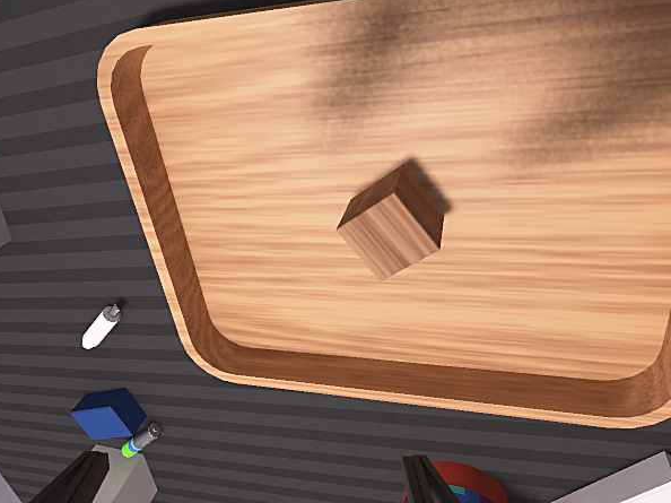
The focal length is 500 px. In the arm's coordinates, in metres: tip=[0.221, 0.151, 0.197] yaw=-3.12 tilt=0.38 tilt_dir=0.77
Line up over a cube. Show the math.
Cube: pixel (392, 224)
Spot straight below the gripper: (357, 223)
Gap right in the picture ≈ 0.013 m
Gap up in the picture ≈ 0.002 m
Picture right, in the arm's axes = (cos(yaw), sin(yaw)) = (cos(-3.12), sin(-3.12)) = (-1.000, -0.022)
Picture up, in the arm's axes = (-sin(yaw), cos(yaw)) = (0.022, -1.000)
Move = gap right × picture right + gap up × picture up = 0.013 × (-1.000, -0.022) + 0.002 × (0.022, -1.000) = (-0.013, -0.002) m
Goal = tip + move = (0.221, 0.151) + (-0.013, -0.002) = (0.208, 0.149) m
Distance to move = √((-0.013)² + (-0.002)²) = 0.013 m
Lined up before moving (within 0.02 m)? 0.013 < 0.02, so yes
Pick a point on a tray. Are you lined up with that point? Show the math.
Tray: pixel (481, 138)
Spot straight below the gripper: (357, 223)
Gap right in the picture ≈ 0.041 m
Gap up in the picture ≈ 0.029 m
Picture right, in the arm's axes = (cos(yaw), sin(yaw)) = (cos(-3.12), sin(-3.12)) = (-1.000, -0.022)
Picture up, in the arm's axes = (-sin(yaw), cos(yaw)) = (0.022, -1.000)
Move = gap right × picture right + gap up × picture up = 0.041 × (-1.000, -0.022) + 0.029 × (0.022, -1.000) = (-0.040, -0.030) m
Goal = tip + move = (0.221, 0.151) + (-0.040, -0.030) = (0.181, 0.121) m
Distance to move = √((-0.040)² + (-0.030)²) = 0.050 m
Lined up (within 0.02 m)? 0.050 ≥ 0.02, so no
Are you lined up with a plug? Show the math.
Plug: pixel (102, 326)
Spot straight below the gripper: (357, 223)
Gap right in the picture ≈ -0.153 m
Gap up in the picture ≈ -0.109 m
Picture right, in the arm's axes = (cos(yaw), sin(yaw)) = (cos(-3.12), sin(-3.12)) = (-1.000, -0.022)
Picture up, in the arm's axes = (-sin(yaw), cos(yaw)) = (0.022, -1.000)
Move = gap right × picture right + gap up × picture up = -0.153 × (-1.000, -0.022) + (-0.109) × (0.022, -1.000) = (0.151, 0.112) m
Goal = tip + move = (0.221, 0.151) + (0.151, 0.112) = (0.372, 0.263) m
Distance to move = √(0.151² + 0.112²) = 0.188 m
Lined up (within 0.02 m)? 0.188 ≥ 0.02, so no
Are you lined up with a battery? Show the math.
Battery: pixel (141, 439)
Spot straight below the gripper: (357, 223)
Gap right in the picture ≈ -0.146 m
Gap up in the picture ≈ -0.211 m
Picture right, in the arm's axes = (cos(yaw), sin(yaw)) = (cos(-3.12), sin(-3.12)) = (-1.000, -0.022)
Picture up, in the arm's axes = (-sin(yaw), cos(yaw)) = (0.022, -1.000)
Move = gap right × picture right + gap up × picture up = -0.146 × (-1.000, -0.022) + (-0.211) × (0.022, -1.000) = (0.141, 0.214) m
Goal = tip + move = (0.221, 0.151) + (0.141, 0.214) = (0.362, 0.365) m
Distance to move = √(0.141² + 0.214²) = 0.256 m
Lined up (within 0.02 m)? 0.256 ≥ 0.02, so no
